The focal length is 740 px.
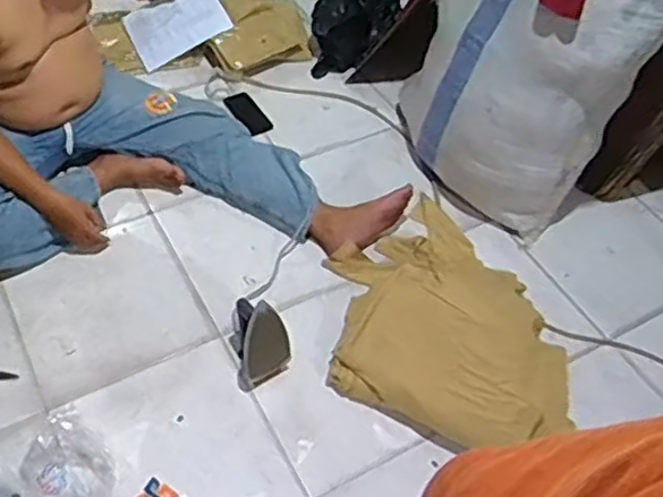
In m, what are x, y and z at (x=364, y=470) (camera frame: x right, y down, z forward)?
(0.057, 0.434, 1.537)

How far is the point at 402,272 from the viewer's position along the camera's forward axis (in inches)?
65.47

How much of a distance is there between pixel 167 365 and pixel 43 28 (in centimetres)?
80.8

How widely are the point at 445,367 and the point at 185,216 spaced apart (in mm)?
738

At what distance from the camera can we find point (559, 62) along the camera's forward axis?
5.318 ft

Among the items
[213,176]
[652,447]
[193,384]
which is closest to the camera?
[652,447]

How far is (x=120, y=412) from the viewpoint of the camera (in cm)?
153.5

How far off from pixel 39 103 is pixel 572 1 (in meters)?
1.236

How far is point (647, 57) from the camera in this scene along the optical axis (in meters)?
1.607

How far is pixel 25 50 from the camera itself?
157.6cm

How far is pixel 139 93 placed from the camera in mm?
1973

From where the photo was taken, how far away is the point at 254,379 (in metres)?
1.592

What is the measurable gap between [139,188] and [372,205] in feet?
1.971

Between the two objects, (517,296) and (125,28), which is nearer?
(517,296)

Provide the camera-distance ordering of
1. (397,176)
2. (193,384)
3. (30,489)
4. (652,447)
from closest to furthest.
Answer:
(652,447)
(30,489)
(193,384)
(397,176)

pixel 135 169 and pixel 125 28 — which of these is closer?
pixel 135 169

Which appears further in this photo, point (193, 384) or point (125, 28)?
point (125, 28)

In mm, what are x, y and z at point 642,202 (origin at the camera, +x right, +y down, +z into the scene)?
(805, -130, 2058)

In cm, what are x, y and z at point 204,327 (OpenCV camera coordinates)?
(-29.2, 17.7, 167.9)

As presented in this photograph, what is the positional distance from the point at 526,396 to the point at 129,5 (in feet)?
5.103

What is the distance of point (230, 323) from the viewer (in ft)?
5.579

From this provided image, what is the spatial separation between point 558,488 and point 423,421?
1.297 metres

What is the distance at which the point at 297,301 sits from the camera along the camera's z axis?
68.73 inches
